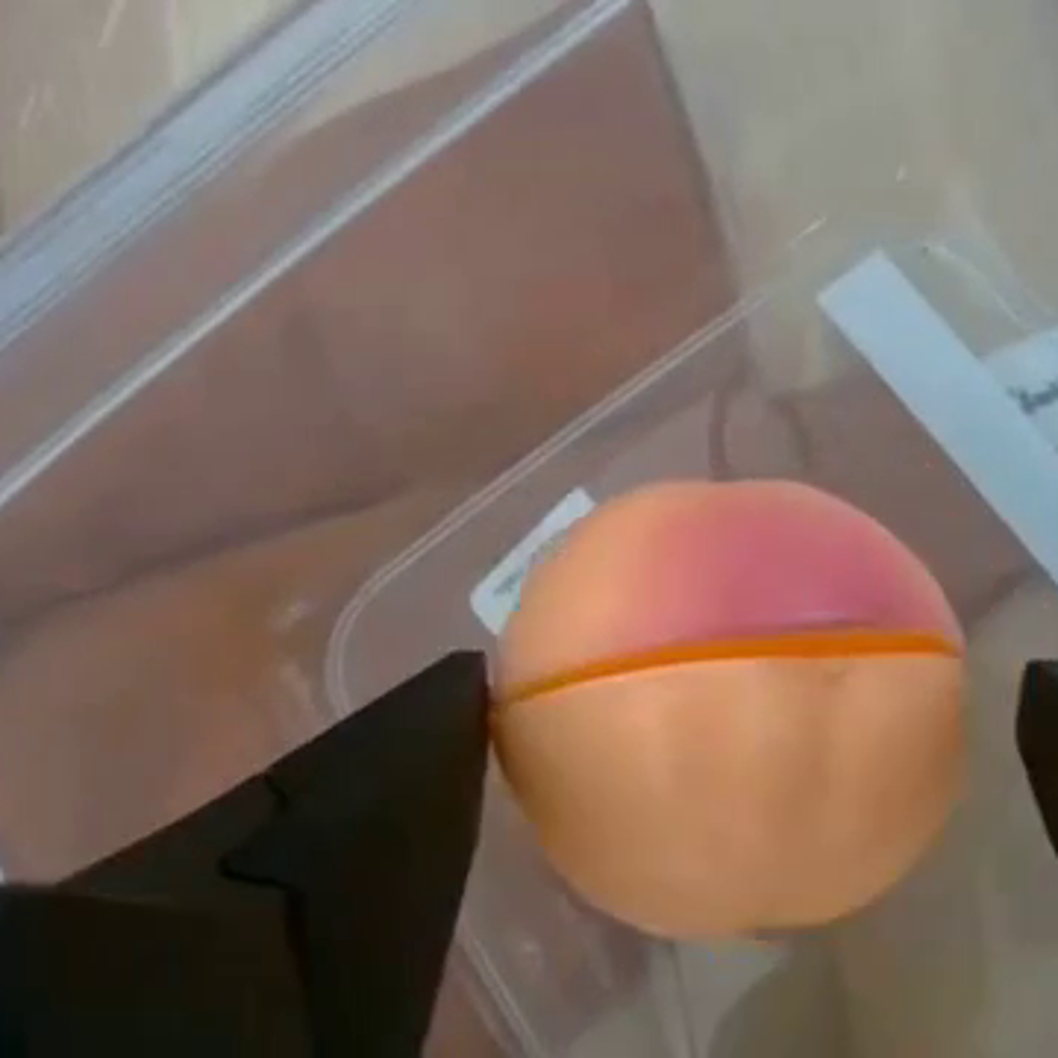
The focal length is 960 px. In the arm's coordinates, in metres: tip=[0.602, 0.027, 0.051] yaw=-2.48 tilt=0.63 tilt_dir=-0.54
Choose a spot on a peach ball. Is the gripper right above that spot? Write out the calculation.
Peach ball: pixel (721, 712)
Spot straight below the gripper: (744, 700)
Error right in the image ~ 0.000 m
Error up in the image ~ -0.002 m
Image right, in the arm's axes = (cos(yaw), sin(yaw)) = (cos(-2.48), sin(-2.48)) = (-0.789, -0.614)
Image up, in the arm's axes = (-sin(yaw), cos(yaw)) = (0.614, -0.789)
Move = error right * image right + error up * image up = 0.000 * (-0.789, -0.614) + (-0.002) * (0.614, -0.789) = (-0.001, 0.002) m
Goal = tip + move = (0.602, 0.027) + (-0.001, 0.002) = (0.601, 0.029) m
Length of the move = sqrt((-0.001)**2 + 0.002**2) = 0.002 m
Lined up (within 0.02 m)? 0.002 < 0.02, so yes
